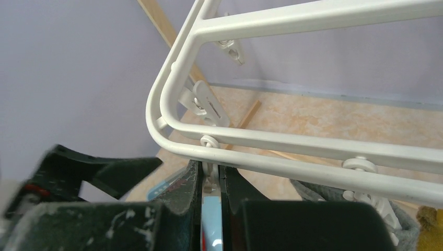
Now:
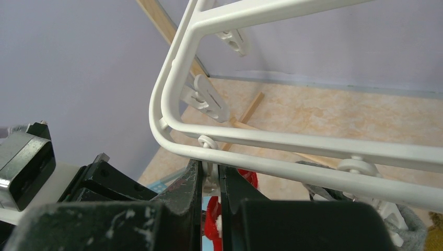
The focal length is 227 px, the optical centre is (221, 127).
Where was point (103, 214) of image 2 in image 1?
on the gripper
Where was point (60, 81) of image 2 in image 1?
[61, 86]
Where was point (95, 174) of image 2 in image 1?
moved
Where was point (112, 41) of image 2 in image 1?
[113, 47]
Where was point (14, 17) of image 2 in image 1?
[19, 23]
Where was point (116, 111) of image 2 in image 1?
[115, 117]
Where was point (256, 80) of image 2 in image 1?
[253, 88]
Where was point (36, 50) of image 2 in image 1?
[39, 55]
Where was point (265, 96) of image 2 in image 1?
[262, 104]
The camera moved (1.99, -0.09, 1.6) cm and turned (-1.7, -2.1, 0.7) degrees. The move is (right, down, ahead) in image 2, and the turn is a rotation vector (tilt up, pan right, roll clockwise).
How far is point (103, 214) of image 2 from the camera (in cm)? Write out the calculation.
Match in image 1: it moves with the camera, so can't triangulate
Depth ≈ 3.2 cm
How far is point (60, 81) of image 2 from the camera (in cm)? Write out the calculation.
Match in image 1: (61, 86)
Lens distortion: small
With the camera's turn undone = (61, 86) rotated by (1.7, 2.1, -0.7) degrees = (72, 82)
Parallax in x = 72 − 60 = 12 px
Pixels from centre = 72 − 221 = -149 px
Depth = (focal length × move right − pixels from centre × move ahead) / parallax = (227 × 1.99 − (-149) × 1.6) / 12 = (451.73 − (-238.4)) / 12 = 690.13 / 12 = 57.5 cm
